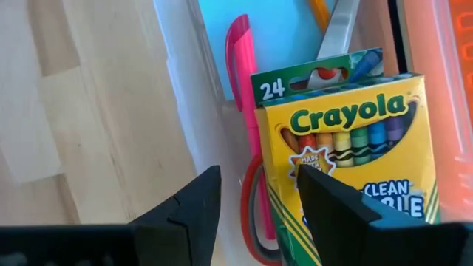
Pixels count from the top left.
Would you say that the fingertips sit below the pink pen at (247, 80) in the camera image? Yes.
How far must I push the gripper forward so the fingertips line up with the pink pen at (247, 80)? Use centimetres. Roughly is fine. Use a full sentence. Looking down the gripper's axis, the fingertips are behind the pink pen at (247, 80) by 4 cm.
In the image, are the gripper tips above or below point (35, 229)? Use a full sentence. The gripper tips appear above point (35, 229) in the image.
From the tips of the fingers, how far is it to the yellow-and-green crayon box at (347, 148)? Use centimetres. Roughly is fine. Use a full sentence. Distance from the claw tips to the yellow-and-green crayon box at (347, 148) is estimated at 4 cm.
